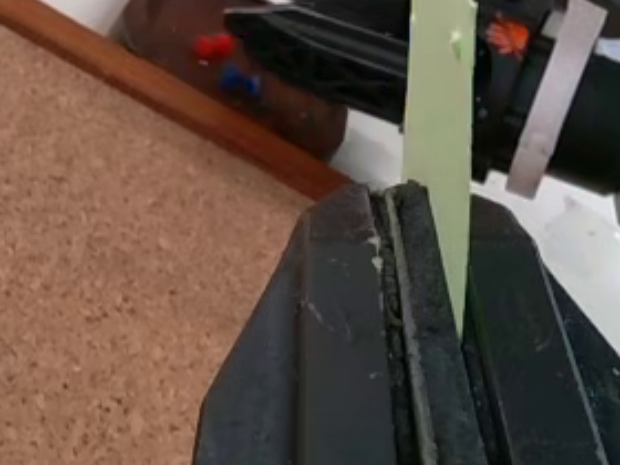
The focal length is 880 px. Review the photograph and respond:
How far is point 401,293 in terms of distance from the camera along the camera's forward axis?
0.07 meters

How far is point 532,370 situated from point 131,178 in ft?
0.61

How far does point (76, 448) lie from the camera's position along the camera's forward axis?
0.575 ft

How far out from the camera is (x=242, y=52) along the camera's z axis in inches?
12.29

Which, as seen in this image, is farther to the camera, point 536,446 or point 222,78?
point 222,78

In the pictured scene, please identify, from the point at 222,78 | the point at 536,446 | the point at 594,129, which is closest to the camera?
the point at 536,446

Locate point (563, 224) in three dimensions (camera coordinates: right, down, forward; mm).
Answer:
(118, -4, 406)

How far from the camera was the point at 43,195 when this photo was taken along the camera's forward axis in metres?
0.21

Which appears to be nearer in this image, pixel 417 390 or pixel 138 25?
pixel 417 390

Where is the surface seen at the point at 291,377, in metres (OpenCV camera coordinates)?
(-0.001, 0.011, 0.067)

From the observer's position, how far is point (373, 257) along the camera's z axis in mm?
75

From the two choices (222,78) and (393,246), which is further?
(222,78)

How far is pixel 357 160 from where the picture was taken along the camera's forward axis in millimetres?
322

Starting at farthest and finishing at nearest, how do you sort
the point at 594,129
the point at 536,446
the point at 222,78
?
the point at 222,78, the point at 594,129, the point at 536,446

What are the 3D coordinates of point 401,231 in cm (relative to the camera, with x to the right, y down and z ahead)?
(0.8, 0.0, 8.0)

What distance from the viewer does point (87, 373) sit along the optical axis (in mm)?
188

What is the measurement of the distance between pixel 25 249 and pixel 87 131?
51 millimetres

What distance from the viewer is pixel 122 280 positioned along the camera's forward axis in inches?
8.32

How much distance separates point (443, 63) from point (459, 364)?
45 mm

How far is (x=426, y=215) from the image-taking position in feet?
0.27

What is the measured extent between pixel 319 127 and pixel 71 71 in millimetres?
92

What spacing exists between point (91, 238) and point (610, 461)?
17.0 centimetres
